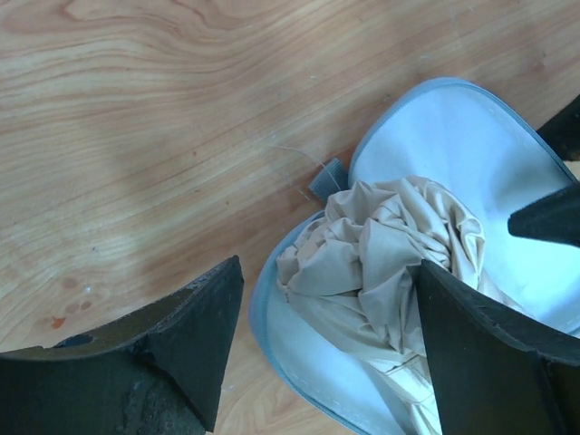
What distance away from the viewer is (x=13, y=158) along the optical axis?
0.166m

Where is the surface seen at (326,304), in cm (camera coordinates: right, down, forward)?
(1.4, 3.2, 14.6)

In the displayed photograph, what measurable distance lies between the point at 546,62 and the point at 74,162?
0.262 metres

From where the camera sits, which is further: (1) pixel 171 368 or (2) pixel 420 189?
(2) pixel 420 189

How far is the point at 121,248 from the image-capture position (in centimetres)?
17.8

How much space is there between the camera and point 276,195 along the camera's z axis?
0.192 m

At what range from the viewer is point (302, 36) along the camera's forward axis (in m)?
0.188

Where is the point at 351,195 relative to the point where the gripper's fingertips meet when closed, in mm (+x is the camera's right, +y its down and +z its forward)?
(11, -28, 14)

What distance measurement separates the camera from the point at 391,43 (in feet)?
0.652

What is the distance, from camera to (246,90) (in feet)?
0.604

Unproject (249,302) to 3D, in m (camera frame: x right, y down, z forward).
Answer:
(-0.019, 0.041, 0.193)

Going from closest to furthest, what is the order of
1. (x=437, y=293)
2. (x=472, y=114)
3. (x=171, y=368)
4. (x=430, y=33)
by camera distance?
(x=171, y=368), (x=437, y=293), (x=472, y=114), (x=430, y=33)

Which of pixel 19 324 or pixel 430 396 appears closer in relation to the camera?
pixel 430 396

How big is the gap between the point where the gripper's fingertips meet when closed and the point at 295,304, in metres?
0.019

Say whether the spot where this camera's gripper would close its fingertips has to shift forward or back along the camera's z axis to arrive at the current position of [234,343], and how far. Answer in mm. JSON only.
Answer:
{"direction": "forward", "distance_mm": 45}

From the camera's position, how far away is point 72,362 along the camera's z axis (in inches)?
2.20

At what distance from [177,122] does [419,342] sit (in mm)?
136

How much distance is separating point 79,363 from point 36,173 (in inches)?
5.44

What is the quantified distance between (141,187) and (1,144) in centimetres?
5.2

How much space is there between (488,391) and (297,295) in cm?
8.1

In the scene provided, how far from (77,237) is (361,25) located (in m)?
0.164

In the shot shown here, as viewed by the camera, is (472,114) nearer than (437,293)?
No

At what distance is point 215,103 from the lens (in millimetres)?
182

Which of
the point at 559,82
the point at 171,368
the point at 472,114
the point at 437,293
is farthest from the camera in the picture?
the point at 559,82

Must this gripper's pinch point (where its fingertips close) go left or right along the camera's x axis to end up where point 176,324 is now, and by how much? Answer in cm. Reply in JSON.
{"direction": "left", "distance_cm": 4.0}

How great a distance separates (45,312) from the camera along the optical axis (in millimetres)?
173

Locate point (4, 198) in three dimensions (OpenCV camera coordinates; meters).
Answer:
(-0.112, -0.007, 0.166)
